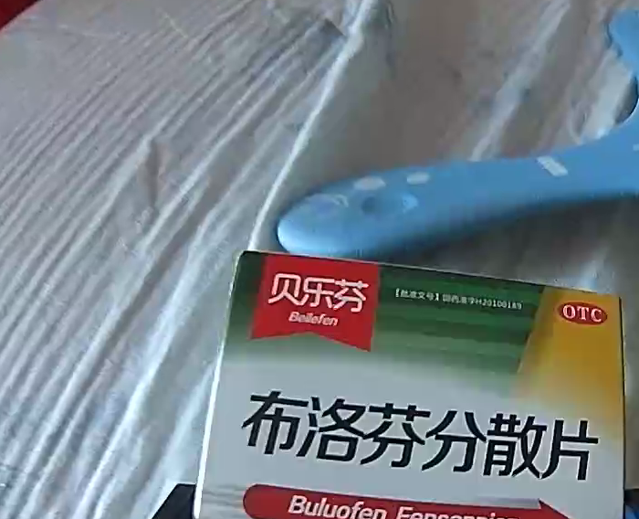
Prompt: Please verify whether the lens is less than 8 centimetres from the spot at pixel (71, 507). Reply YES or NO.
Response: NO

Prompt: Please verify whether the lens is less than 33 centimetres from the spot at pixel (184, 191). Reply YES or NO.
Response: YES

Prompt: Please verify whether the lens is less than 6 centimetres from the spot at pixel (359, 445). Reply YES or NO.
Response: NO

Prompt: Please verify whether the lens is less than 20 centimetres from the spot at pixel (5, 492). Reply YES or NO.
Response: YES

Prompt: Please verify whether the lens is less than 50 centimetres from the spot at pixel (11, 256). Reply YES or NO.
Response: YES

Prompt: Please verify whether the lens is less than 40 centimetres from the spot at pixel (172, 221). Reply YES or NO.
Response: YES

